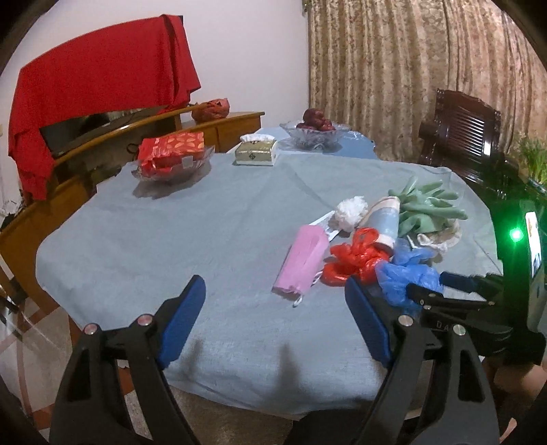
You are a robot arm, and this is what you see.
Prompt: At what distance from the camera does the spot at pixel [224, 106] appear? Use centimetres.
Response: 126.8

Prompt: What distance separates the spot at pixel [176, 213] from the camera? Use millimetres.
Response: 424

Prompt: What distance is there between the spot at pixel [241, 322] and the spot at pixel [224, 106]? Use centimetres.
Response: 143.7

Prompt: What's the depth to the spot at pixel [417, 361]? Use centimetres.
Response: 4.9

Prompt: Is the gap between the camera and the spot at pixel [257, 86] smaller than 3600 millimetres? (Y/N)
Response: Y

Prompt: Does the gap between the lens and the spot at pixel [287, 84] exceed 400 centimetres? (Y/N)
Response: N

